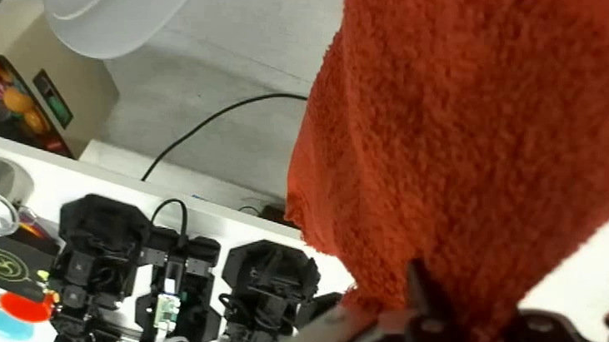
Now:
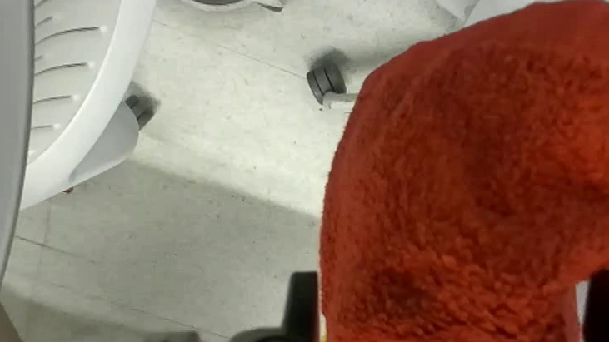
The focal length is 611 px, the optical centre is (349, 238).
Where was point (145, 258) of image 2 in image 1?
out of view
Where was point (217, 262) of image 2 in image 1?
out of view
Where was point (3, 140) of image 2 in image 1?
out of view
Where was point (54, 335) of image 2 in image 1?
[138, 67]
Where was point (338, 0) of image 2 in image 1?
out of view
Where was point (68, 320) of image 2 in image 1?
[151, 53]
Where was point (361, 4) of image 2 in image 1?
out of view
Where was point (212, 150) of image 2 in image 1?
out of view
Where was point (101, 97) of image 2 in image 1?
out of view
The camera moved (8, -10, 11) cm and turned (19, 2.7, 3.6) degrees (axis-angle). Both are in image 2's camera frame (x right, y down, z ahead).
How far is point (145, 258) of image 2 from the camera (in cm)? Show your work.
Match in image 1: out of view, so can't triangulate
Depth by eye ~ 129.8 cm
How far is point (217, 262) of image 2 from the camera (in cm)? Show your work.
Match in image 1: out of view, so can't triangulate
Depth by eye ~ 130.1 cm
